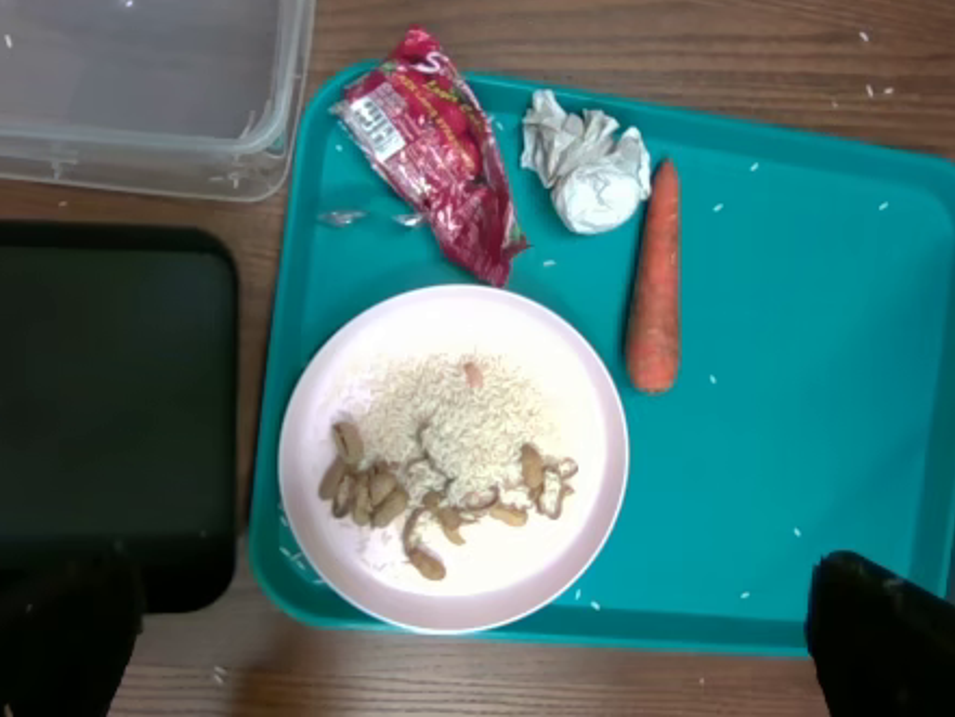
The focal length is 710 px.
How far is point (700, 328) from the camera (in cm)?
41.0
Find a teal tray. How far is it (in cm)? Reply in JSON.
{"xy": [821, 373], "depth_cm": 42.2}
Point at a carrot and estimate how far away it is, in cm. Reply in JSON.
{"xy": [652, 271], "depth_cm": 38.6}
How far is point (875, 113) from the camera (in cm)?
42.6
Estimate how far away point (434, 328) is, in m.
0.38
